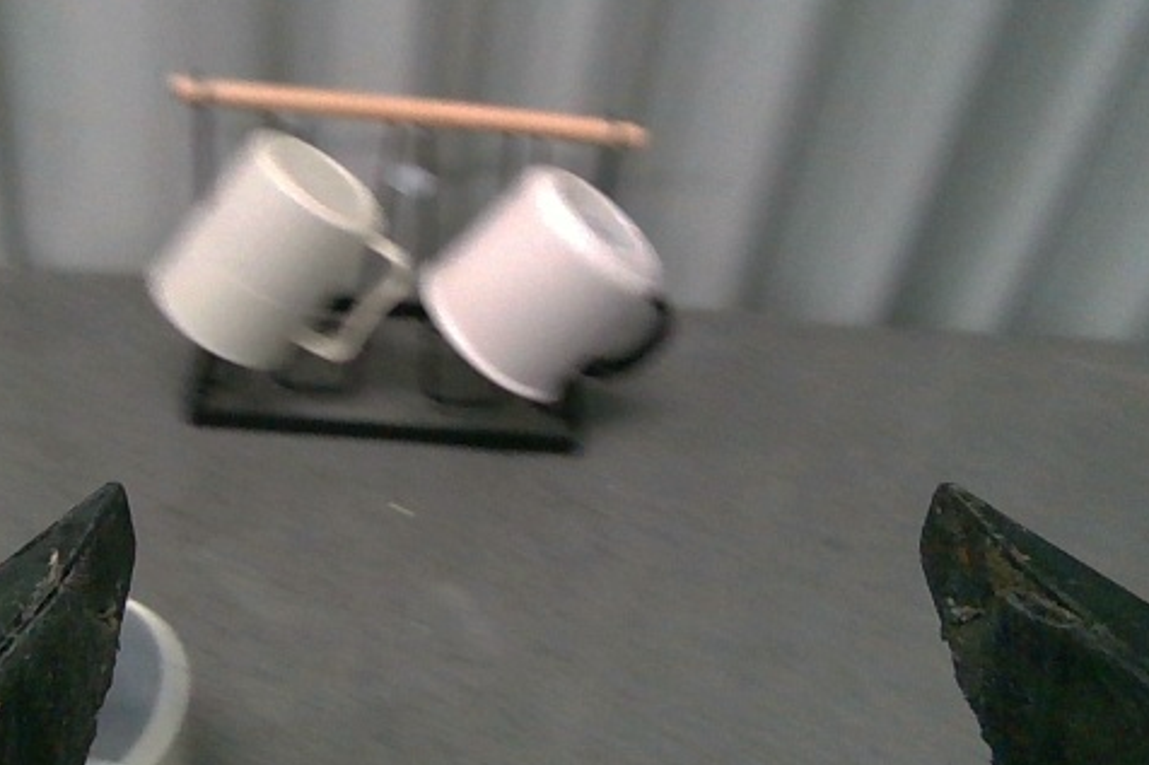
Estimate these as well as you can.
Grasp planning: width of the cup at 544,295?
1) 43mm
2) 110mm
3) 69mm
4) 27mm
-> 2)
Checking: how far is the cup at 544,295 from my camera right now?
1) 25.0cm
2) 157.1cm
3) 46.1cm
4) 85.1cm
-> 3)
